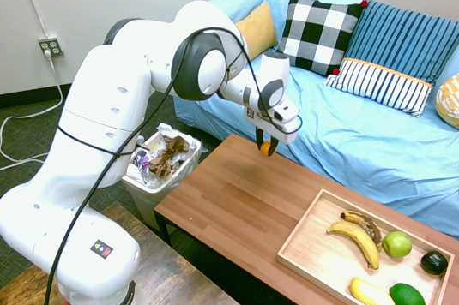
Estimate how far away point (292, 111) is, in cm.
97.8
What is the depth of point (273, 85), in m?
0.867
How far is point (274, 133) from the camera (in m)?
1.046
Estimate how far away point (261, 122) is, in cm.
107.3
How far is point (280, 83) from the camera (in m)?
0.886
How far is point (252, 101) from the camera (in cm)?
88.1
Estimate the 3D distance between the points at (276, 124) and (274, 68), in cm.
19.3
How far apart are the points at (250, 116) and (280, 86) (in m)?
0.233
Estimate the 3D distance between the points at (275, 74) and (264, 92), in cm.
6.5
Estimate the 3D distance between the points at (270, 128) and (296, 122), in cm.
8.7
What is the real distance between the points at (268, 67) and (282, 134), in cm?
22.1
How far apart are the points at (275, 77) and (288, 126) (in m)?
0.158
